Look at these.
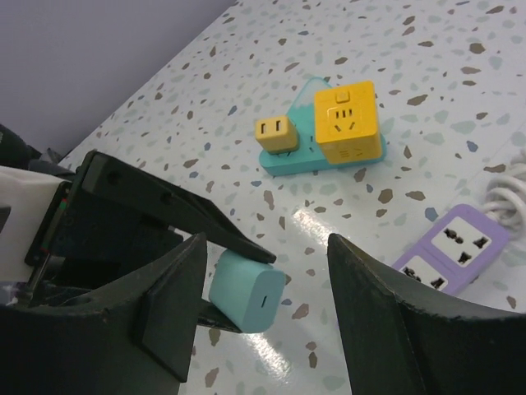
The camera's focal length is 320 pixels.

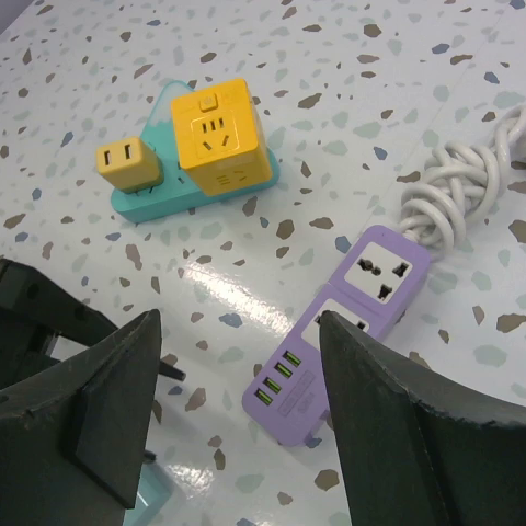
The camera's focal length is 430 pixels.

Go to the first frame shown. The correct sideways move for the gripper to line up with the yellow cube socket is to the right.
